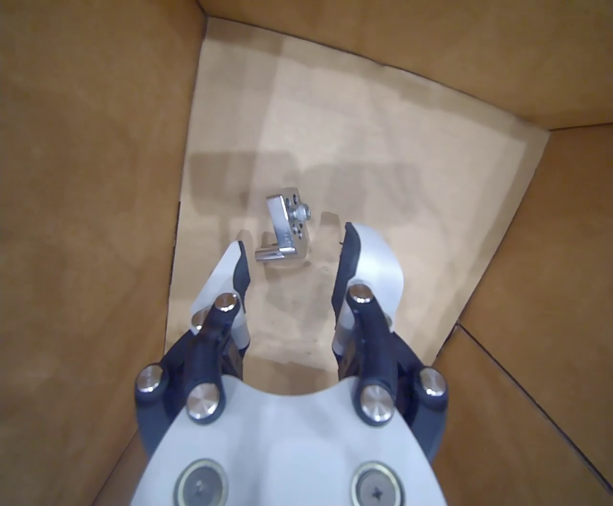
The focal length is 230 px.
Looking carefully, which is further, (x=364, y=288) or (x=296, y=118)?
(x=296, y=118)

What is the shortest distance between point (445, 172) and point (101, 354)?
219 mm

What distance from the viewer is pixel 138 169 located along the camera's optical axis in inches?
4.15

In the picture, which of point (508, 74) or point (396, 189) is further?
point (396, 189)

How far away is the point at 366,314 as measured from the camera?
8.1cm

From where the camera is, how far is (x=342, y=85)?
12.5 cm

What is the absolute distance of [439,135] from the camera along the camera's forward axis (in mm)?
131

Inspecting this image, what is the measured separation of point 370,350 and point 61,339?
0.385 feet

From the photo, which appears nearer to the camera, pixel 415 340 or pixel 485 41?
pixel 485 41

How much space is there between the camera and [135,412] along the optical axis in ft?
0.53

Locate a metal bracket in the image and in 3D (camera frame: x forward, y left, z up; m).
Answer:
(287, 228), at (0.127, 0.005, 0.009)

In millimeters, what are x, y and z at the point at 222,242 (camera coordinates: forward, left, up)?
(158, 51, 2)

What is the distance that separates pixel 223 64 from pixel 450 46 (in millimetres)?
115

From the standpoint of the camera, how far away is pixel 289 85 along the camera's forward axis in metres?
0.13

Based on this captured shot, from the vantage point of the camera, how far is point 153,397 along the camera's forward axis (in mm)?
62

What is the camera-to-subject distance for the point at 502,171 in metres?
0.13

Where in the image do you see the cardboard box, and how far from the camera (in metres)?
(95, 143), 0.079 metres

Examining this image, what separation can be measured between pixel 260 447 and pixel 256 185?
0.13 meters

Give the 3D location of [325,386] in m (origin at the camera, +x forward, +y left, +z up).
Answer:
(0.192, -0.025, -0.121)
